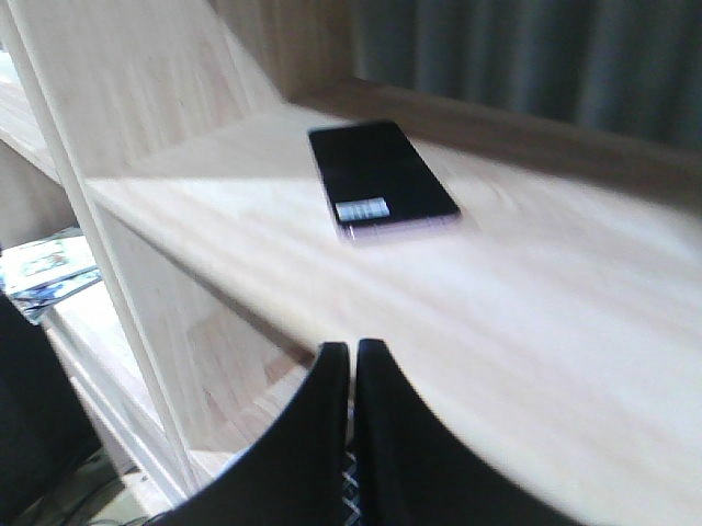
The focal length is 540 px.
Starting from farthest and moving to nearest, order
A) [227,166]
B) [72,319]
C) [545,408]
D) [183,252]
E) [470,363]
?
[72,319] → [227,166] → [183,252] → [470,363] → [545,408]

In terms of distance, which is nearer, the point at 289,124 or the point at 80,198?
the point at 80,198

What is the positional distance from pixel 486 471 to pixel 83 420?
5.154 feet

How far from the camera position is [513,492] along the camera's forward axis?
0.213 ft

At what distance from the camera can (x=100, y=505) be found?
136.7 centimetres

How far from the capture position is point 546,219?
0.327 meters

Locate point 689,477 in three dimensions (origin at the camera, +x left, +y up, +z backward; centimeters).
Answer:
(-11.4, -7.8, -18.4)

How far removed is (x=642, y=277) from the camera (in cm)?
27.4

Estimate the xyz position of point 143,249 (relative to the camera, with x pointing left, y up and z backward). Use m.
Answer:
(0.177, -0.003, -0.464)

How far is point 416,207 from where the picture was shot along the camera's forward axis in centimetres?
33.8

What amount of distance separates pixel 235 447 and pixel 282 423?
55.9 centimetres

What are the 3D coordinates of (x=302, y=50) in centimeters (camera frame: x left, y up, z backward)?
(4.6, 18.6, -51.6)

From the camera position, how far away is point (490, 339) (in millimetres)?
246

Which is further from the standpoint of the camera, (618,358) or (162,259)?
(162,259)

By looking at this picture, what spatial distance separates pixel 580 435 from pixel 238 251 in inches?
8.13

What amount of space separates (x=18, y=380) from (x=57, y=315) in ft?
1.839

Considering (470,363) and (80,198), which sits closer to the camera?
(470,363)

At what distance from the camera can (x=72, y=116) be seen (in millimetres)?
389

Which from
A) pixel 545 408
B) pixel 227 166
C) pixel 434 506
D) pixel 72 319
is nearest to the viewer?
pixel 434 506

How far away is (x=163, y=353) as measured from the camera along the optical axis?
520mm

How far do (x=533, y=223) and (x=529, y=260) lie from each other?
0.130ft

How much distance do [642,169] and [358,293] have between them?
22.4 cm

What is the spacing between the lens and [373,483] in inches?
3.01
